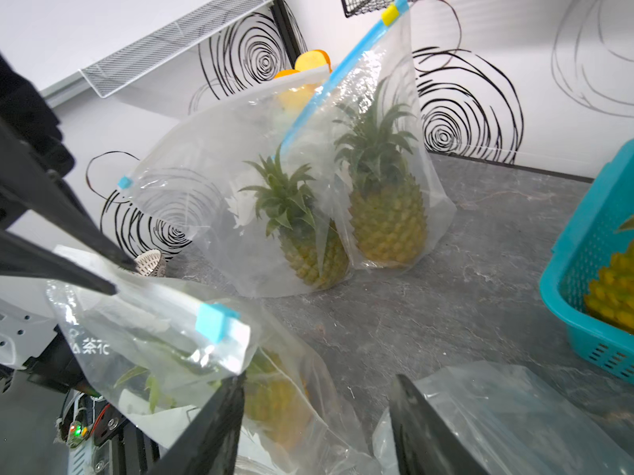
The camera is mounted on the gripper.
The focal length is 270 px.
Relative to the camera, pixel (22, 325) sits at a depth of 0.36 m.
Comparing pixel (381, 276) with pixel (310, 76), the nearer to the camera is pixel (310, 76).
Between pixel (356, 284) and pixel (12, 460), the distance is 0.65 m.
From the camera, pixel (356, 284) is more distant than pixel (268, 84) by 0.19 m.
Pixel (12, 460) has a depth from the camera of 0.46 m.
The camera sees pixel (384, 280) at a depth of 0.42 m.
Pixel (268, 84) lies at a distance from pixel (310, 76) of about 0.04 m.
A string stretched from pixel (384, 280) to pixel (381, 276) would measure 0.01 m.
